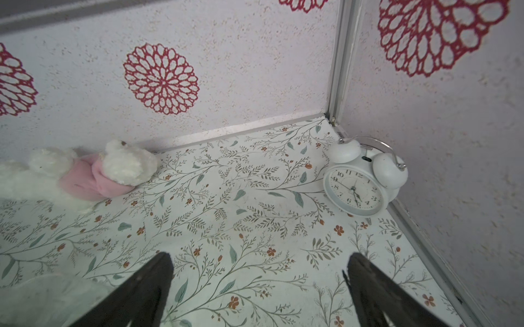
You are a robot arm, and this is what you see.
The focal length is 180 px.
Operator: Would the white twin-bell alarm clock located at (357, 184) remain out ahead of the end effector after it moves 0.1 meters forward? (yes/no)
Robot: Yes.
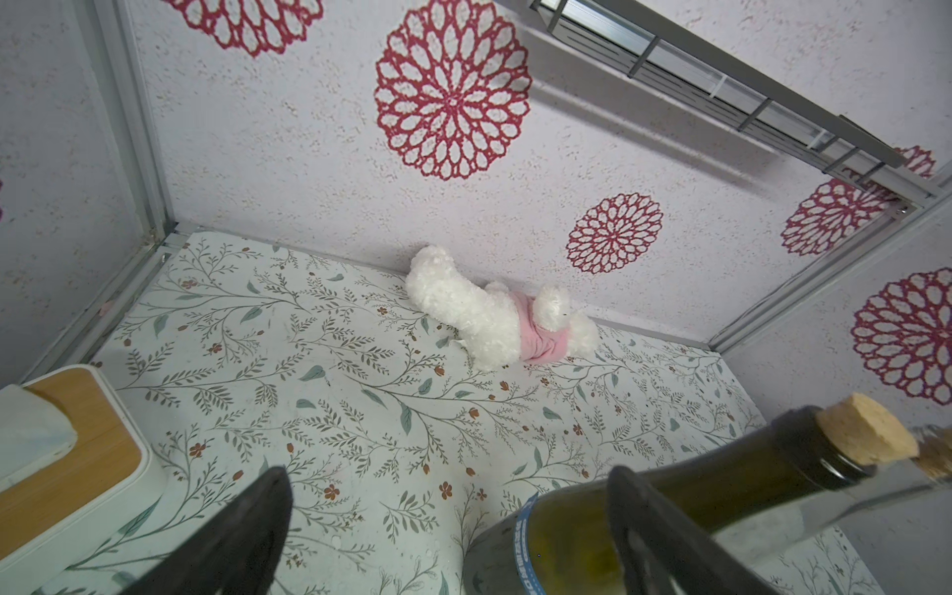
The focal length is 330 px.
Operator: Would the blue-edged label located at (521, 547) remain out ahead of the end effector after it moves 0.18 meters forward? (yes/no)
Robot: No.
